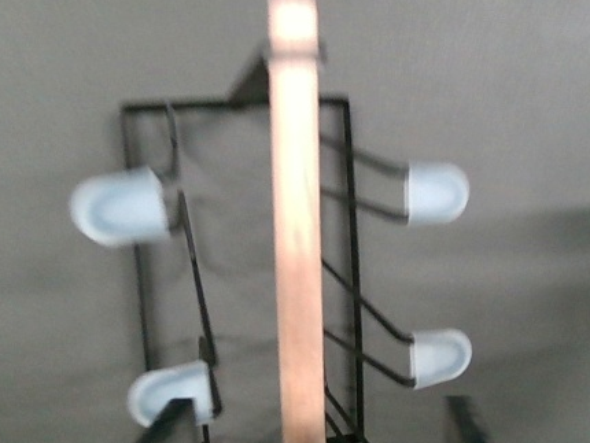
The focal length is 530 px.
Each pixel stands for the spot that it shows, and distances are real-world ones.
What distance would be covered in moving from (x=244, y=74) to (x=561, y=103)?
0.226m

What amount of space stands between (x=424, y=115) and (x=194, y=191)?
15.6 centimetres

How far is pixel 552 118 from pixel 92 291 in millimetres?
326

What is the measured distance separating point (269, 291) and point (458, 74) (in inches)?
7.49

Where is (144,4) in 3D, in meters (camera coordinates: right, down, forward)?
(-0.083, -0.121, 0.311)

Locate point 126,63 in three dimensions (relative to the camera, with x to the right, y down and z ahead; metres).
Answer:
(-0.093, -0.088, 0.313)

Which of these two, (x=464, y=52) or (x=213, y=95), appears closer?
(x=213, y=95)

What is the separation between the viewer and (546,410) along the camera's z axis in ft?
1.286

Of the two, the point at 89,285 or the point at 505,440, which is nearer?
the point at 89,285

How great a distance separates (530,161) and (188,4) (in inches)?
9.73

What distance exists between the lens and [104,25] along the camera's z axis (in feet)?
1.012

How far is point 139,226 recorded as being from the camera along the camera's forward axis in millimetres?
173

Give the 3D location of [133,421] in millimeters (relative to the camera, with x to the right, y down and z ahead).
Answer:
(-98, 123, 334)

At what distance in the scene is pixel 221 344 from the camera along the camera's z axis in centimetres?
33.9

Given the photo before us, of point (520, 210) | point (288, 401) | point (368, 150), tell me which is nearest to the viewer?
point (288, 401)

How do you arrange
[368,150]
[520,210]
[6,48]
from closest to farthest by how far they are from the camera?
1. [6,48]
2. [368,150]
3. [520,210]

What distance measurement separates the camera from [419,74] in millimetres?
344

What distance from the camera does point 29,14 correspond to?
302mm

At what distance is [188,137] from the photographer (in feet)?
1.059

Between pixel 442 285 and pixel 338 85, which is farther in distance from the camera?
pixel 442 285

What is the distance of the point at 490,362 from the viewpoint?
378 mm

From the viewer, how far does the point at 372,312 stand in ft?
1.140

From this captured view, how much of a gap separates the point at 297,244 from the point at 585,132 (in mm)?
311
